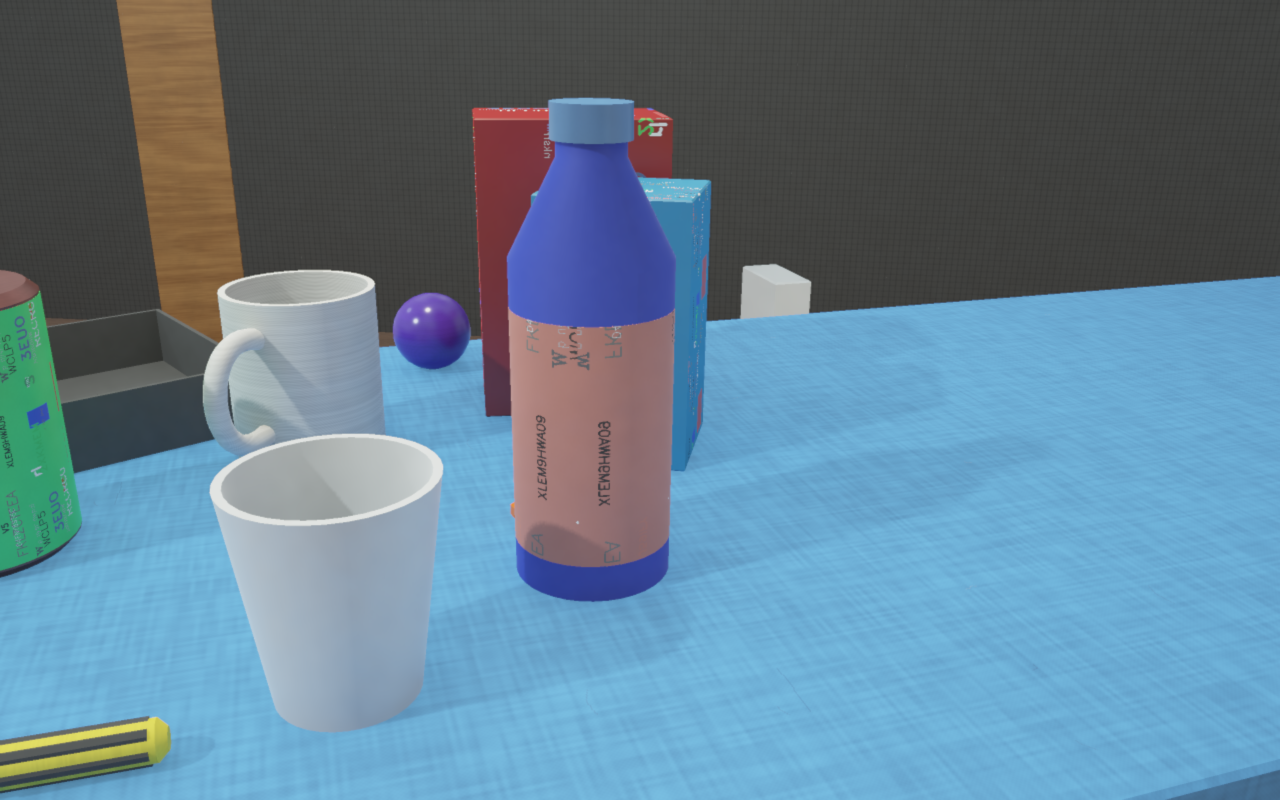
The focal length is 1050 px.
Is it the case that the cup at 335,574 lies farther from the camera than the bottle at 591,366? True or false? false
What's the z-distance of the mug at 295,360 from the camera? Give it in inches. 19.2 inches
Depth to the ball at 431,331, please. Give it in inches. 25.1 inches
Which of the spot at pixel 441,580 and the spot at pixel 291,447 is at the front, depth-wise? the spot at pixel 291,447
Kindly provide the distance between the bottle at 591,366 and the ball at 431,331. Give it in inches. 11.4 inches
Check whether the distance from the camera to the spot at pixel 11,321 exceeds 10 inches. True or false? true
